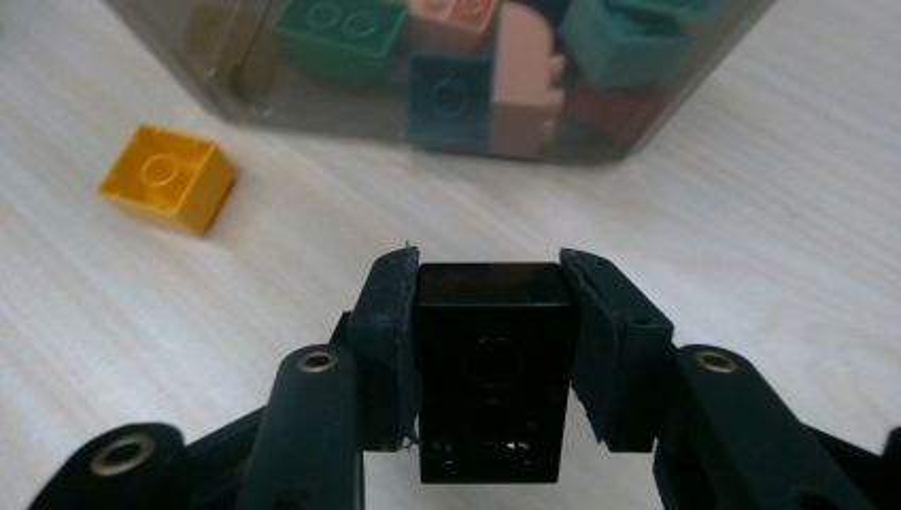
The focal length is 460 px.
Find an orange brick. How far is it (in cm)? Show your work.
Position in the image: (168, 177)
Opposite edges: (153, 214), (187, 134)
Span in the image = sqrt((187 - 153)^2 + (214 - 134)^2) = 87 px
Physical span ≈ 3.1 cm
Depth = focal length * physical span / span in the image = 460 * 3.1 / 87 = 16.4 cm
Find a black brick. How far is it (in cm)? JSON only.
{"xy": [491, 383], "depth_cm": 8.7}
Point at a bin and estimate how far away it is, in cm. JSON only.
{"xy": [317, 100], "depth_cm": 18.7}
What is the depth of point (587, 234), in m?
0.181
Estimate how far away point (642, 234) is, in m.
0.182
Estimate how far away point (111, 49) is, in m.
0.215
